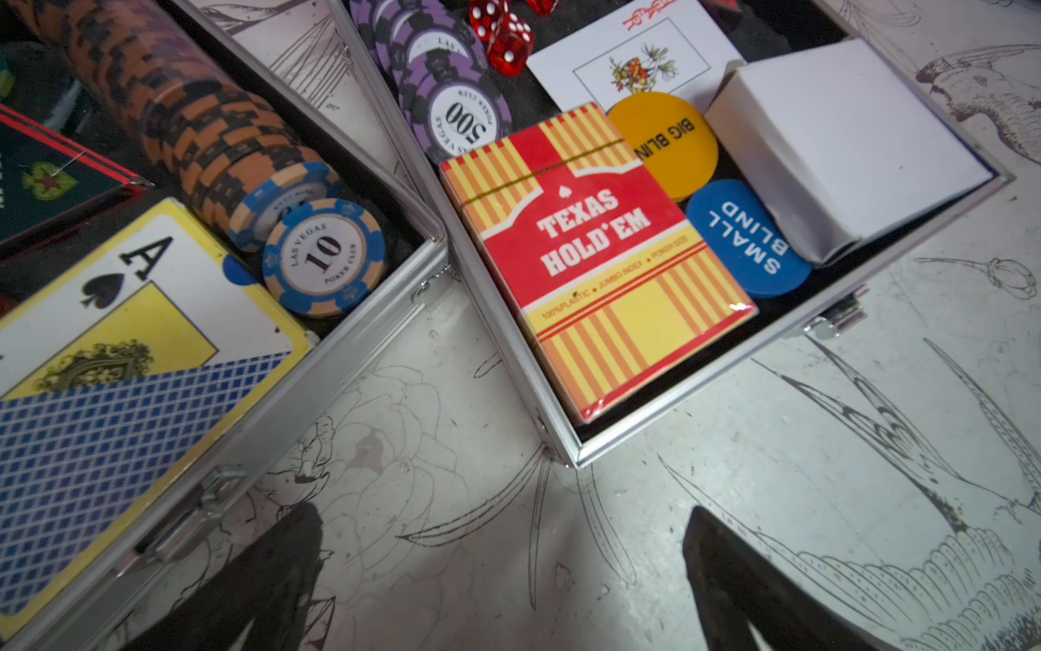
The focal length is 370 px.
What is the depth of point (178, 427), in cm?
9.8
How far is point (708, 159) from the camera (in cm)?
14.6
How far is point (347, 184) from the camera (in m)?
0.137
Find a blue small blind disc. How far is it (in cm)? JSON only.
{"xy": [744, 242], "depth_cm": 13.4}
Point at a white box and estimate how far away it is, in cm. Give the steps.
Pixel: (844, 141)
Endpoints: (787, 55), (901, 224)
Span in pixels = sqrt((901 - 787)^2 + (224 - 55)^2) = 204 px
Real span: about 7.1 cm
Distance from the camera = focal length * real span / span in pixels = 370 * 7.1 / 204 = 12.9 cm
